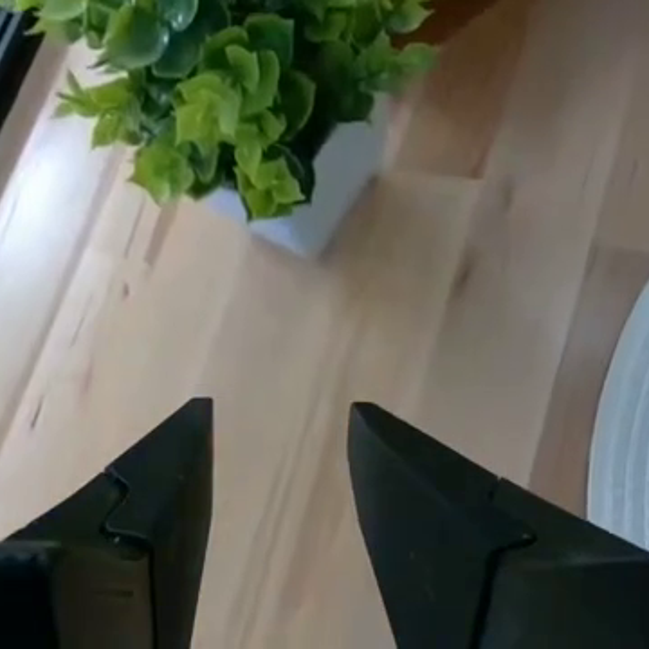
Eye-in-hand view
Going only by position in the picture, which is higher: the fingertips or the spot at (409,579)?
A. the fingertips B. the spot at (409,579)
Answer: A
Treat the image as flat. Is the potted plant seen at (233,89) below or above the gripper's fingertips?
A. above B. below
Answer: A
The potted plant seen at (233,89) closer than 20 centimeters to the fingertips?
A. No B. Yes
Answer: B
